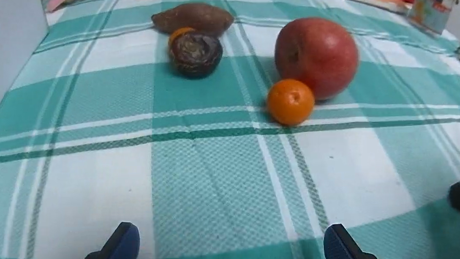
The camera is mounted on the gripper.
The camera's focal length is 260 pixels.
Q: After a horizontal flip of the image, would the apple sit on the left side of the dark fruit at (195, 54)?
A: yes
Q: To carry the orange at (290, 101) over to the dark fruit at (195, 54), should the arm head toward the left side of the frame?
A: yes
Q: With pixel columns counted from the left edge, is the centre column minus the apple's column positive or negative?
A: negative
